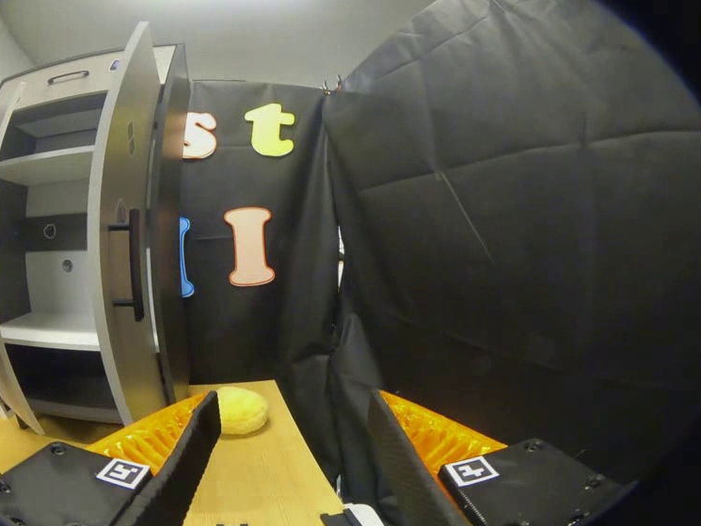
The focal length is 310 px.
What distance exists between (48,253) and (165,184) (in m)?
0.499

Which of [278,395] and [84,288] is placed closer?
[84,288]

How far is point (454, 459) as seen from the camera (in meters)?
0.083

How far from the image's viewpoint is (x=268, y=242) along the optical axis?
100.2 centimetres

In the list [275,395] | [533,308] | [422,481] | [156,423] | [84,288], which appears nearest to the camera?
[422,481]

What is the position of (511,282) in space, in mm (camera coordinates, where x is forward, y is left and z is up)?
(453, -269, -34)

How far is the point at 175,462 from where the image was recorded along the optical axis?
0.222ft

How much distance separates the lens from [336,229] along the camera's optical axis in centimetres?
103.4

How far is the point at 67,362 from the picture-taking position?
553 millimetres

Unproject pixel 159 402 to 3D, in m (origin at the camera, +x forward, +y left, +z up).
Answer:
(0.399, 0.321, -0.280)

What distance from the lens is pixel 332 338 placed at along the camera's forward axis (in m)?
1.028

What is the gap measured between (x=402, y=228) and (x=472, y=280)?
0.778 ft

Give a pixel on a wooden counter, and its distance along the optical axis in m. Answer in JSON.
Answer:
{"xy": [254, 489], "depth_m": 0.414}

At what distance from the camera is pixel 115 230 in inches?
10.66

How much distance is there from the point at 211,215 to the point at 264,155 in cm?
31.9

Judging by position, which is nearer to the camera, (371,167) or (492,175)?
(492,175)

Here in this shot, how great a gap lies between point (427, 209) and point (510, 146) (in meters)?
0.244

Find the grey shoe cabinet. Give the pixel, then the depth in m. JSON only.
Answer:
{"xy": [66, 235], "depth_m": 0.558}

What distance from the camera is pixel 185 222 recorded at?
0.891m
